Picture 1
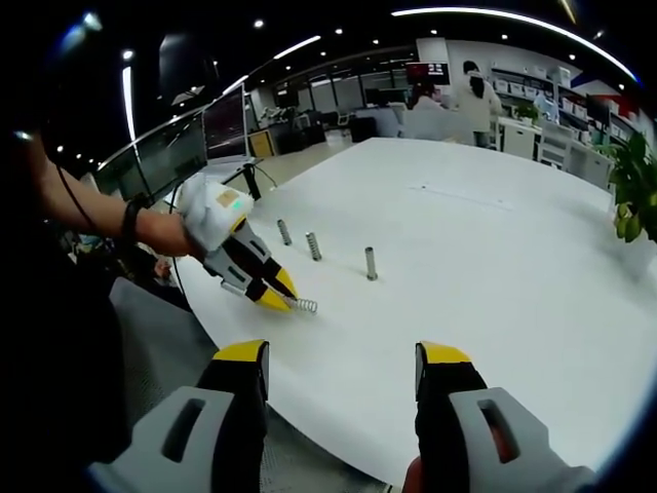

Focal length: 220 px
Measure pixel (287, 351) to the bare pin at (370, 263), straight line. Approximately 171 millimetres
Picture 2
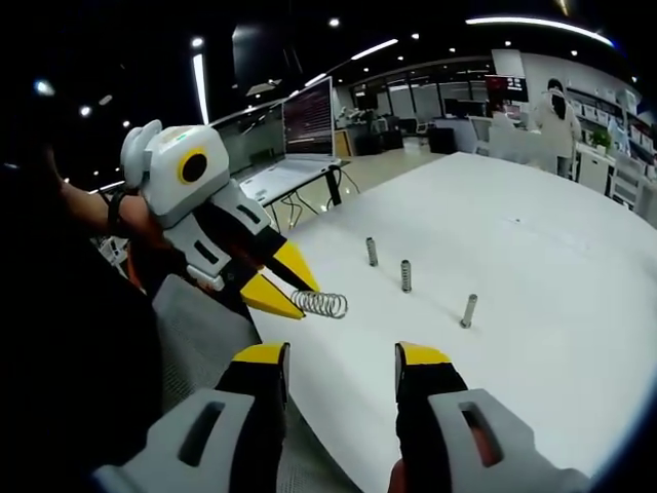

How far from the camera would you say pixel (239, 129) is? Approximately 4909 millimetres
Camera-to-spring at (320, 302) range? Approximately 145 millimetres
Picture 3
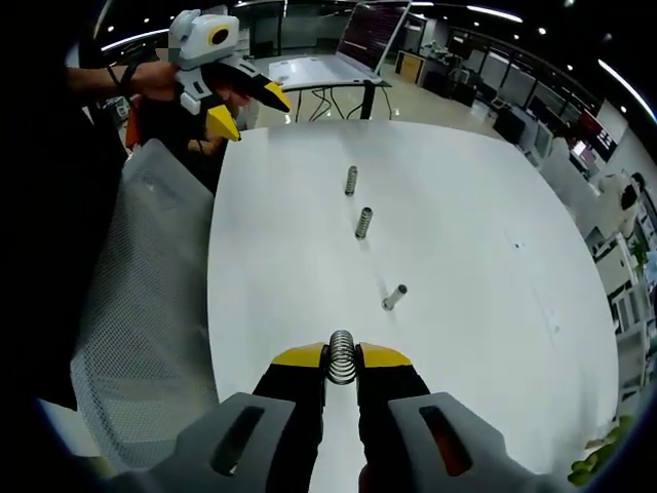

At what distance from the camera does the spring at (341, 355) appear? Approximately 112 millimetres
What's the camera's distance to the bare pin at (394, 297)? Approximately 243 millimetres
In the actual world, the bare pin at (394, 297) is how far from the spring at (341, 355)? Approximately 146 millimetres
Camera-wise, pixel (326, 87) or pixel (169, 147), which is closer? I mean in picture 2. Pixel (169, 147)
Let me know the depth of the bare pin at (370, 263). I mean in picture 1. Approximately 316 millimetres
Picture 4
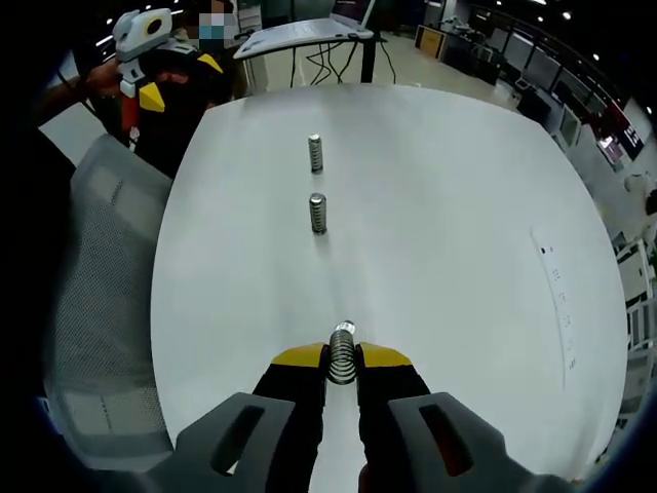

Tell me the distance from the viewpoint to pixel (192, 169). Approximately 287 millimetres
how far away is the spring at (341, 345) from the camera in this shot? Approximately 122 millimetres
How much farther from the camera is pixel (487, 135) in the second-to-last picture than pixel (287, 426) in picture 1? 2391 millimetres
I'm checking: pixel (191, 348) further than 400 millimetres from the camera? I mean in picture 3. No
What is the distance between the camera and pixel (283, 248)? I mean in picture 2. Approximately 168 millimetres
